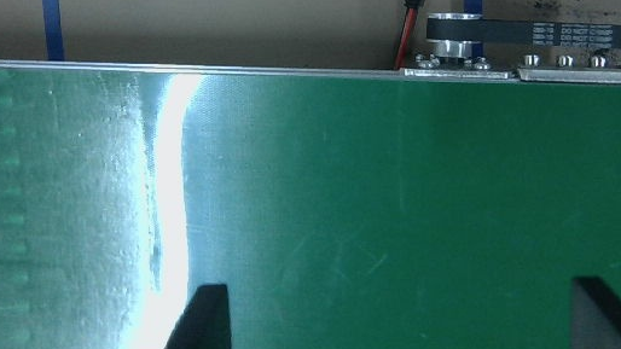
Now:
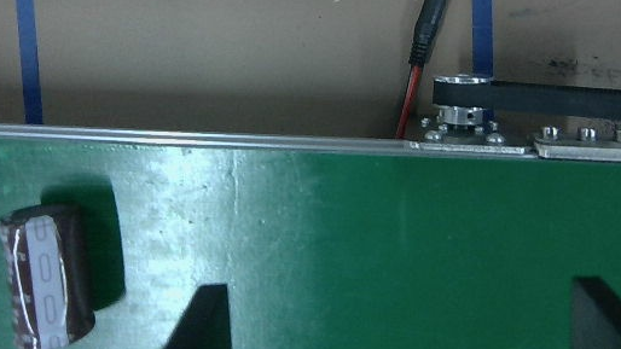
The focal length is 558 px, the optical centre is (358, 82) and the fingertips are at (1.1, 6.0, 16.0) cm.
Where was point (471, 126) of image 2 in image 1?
[461, 58]
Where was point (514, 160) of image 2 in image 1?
[498, 82]
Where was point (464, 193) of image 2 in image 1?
[453, 115]
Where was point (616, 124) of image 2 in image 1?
[591, 52]
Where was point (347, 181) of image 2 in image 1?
[343, 106]
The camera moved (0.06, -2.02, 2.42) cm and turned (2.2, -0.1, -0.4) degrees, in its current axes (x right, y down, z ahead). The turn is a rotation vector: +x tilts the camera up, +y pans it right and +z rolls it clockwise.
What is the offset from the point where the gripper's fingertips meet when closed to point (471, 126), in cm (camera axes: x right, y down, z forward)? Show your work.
In image 1: (461, 58)
Lens distortion: small
Without the rotation = (461, 58) rotated by (-2.2, 0.1, 0.4) degrees = (462, 80)
Parallax in y = 80 − 126 = -46 px
Pixels from centre = 80 − 82 = -2 px
Depth = (focal length × move down − pixels from centre × move ahead) ÷ parallax = (558 × (-2.02) − (-2) × 2.42) ÷ (-46) = (-1127.16 − (-4.84)) ÷ (-46) = -1122.32 ÷ (-46) = 24.4 cm
Right of the camera = (x − centre x) × depth ÷ focal length = (471 − 358) × 24.4 ÷ 558 = 4.9 cm
Down from the camera = (y − centre y) × depth ÷ focal length = (126 − 82) × 24.4 ÷ 558 = 1.9 cm
Offset = (right, down, depth) − fingertips = (4.9, 1.9, 24.4) − (1.1, 6.0, 16.0) = (3.8, -4.1, 8.4) cm
Between the fingers? no
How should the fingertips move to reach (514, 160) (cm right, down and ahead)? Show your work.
In image 1: (498, 82)
Lens distortion: small
Without the rotation = (498, 82) rotated by (-2.2, 0.1, 0.4) degrees = (499, 104)
Parallax in y = 104 − 160 = -56 px
Pixels from centre = 104 − 82 = 22 px
Depth = (focal length × move down − pixels from centre × move ahead) ÷ parallax = (558 × (-2.02) − 22 × 2.42) ÷ (-56) = (-1127.16 − 53.24) ÷ (-56) = -1180.4 ÷ (-56) = 21.1 cm
Right of the camera = (x − centre x) × depth ÷ focal length = (514 − 358) × 21.1 ÷ 558 = 5.9 cm
Down from the camera = (y − centre y) × depth ÷ focal length = (160 − 82) × 21.1 ÷ 558 = 2.9 cm
Offset = (right, down, depth) − fingertips = (5.9, 2.9, 21.1) − (1.1, 6.0, 16.0) = (4.8, -3.1, 5.1) cm
Between the fingers? no
